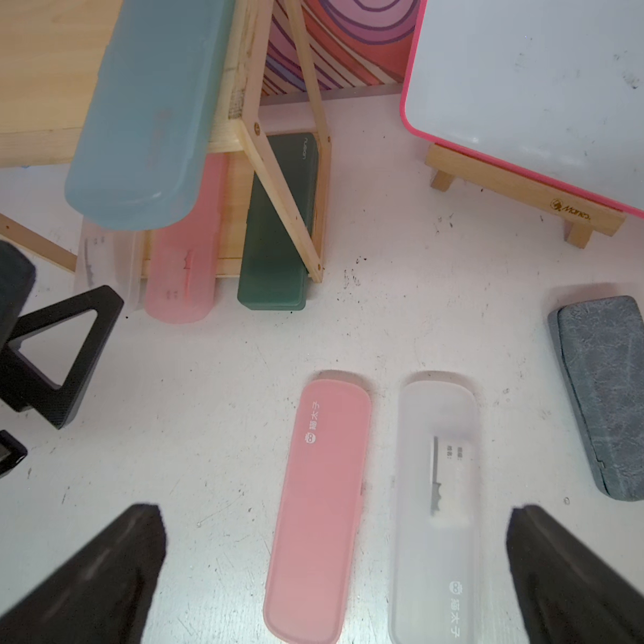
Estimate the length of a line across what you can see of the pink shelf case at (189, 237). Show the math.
Physical size ≈ 8.3 cm
Opposite edges: (152, 234), (219, 241)
Size in the image = √((219 − 152)² + (241 − 234)²) = 67 px
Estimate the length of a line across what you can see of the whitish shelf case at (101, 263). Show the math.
Physical size ≈ 7.7 cm
Opposite edges: (77, 260), (141, 268)
Size in the image = √((141 − 77)² + (268 − 260)²) = 64 px
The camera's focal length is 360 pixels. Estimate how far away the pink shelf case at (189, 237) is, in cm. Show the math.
Depth = focal length × physical size ÷ size in the image = 360 × 8.3 ÷ 67 = 44.6 cm
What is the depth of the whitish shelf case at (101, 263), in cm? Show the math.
Depth = focal length × physical size ÷ size in the image = 360 × 7.7 ÷ 64 = 43.3 cm
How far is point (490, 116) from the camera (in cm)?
34.9
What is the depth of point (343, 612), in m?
0.33
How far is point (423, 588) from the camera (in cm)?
31.4
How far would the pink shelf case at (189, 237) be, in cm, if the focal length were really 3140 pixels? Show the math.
Depth = focal length × physical size ÷ size in the image = 3140 × 8.3 ÷ 67 = 389.0 cm
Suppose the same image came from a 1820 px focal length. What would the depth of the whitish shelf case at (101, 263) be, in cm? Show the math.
Depth = focal length × physical size ÷ size in the image = 1820 × 7.7 ÷ 64 = 219.0 cm
